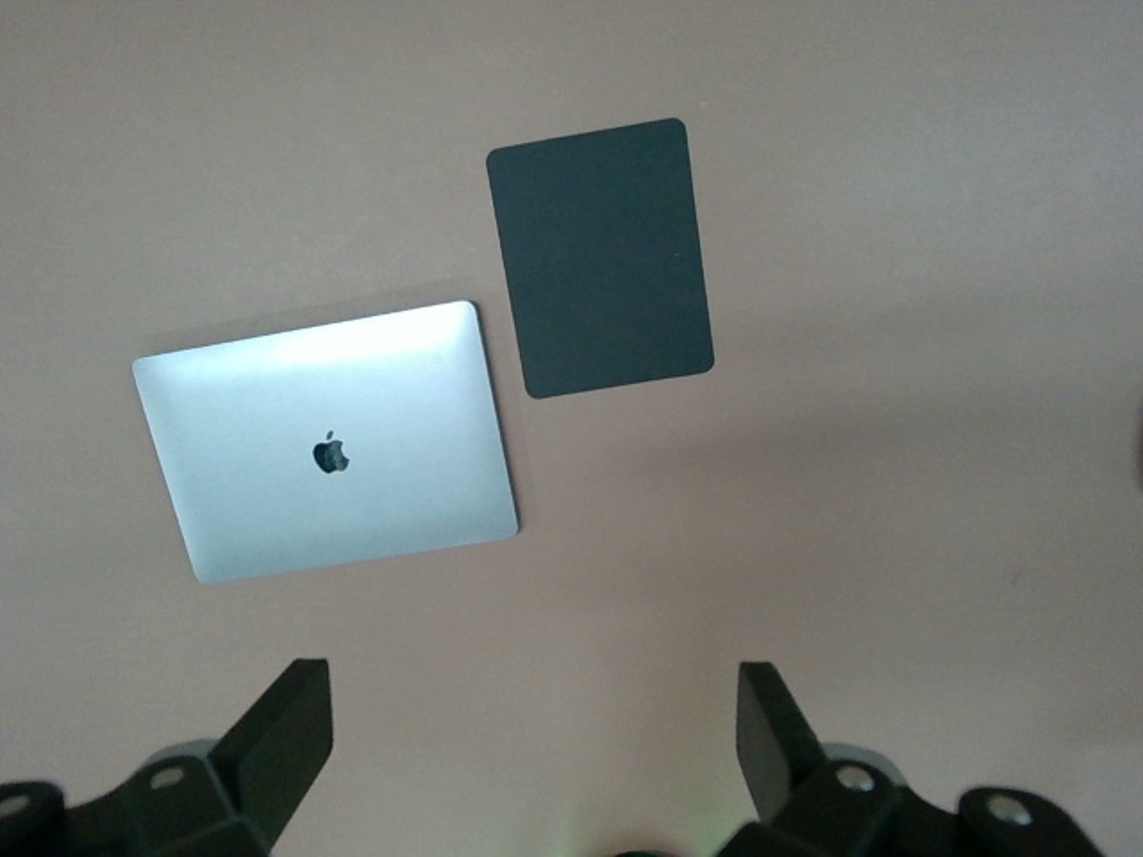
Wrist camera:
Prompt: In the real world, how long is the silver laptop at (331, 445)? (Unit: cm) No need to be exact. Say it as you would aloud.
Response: thirty-one centimetres

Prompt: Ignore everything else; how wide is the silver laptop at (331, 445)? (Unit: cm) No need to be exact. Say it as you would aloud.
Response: twenty-one centimetres

